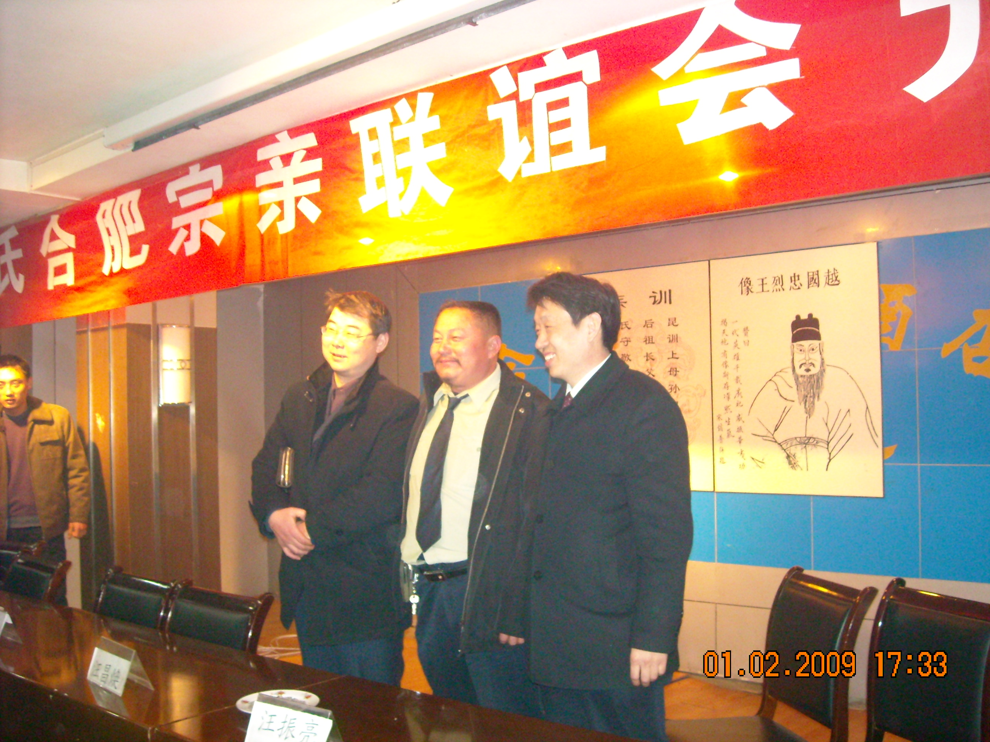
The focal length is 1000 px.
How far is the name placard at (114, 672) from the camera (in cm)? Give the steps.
Opposite edges: (91, 659), (154, 688)
True size ≈ 16.5 cm
Apparent size = √((154 − 91)² + (688 − 659)²) = 69 px
Distance = focal length × true size ÷ apparent size = 1000 × 16.5 ÷ 69 = 239.1 cm
